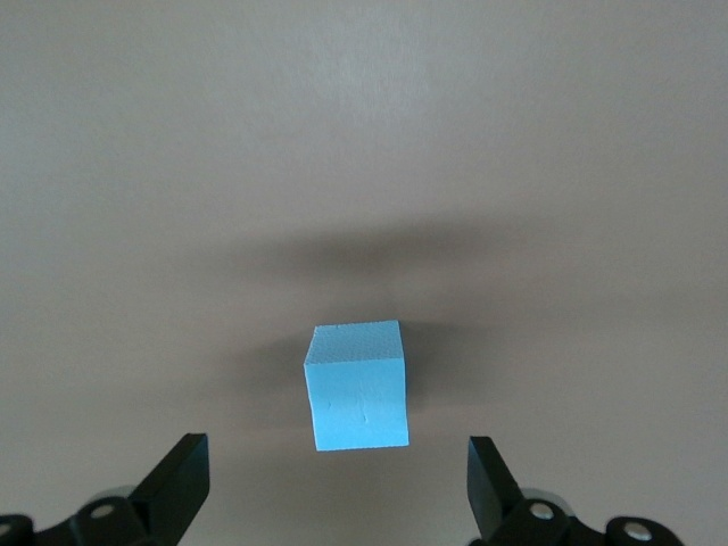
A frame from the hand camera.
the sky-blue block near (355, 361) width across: 0.055 meters.
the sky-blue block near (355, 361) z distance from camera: 0.253 meters.
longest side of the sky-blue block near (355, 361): 0.080 meters.
